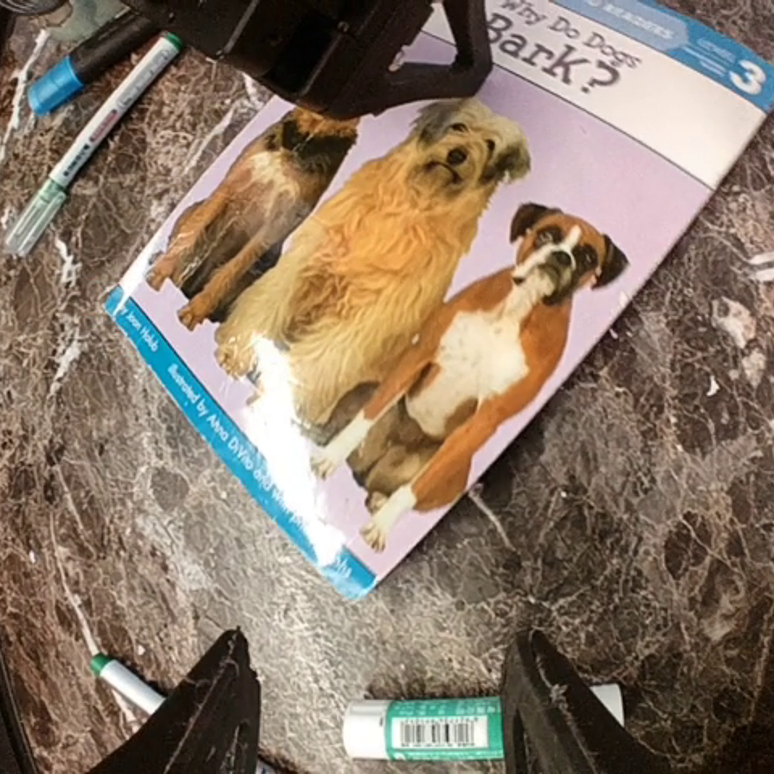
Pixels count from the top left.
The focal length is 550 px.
* **the green-labelled glue stick at (x=442, y=729) depth value:** 13.7cm
* **the green-labelled glue stick at (x=442, y=729) lateral displacement:** 1.8cm to the right
* **TCP vertical move in camera frame for the green-labelled glue stick at (x=442, y=729):** down
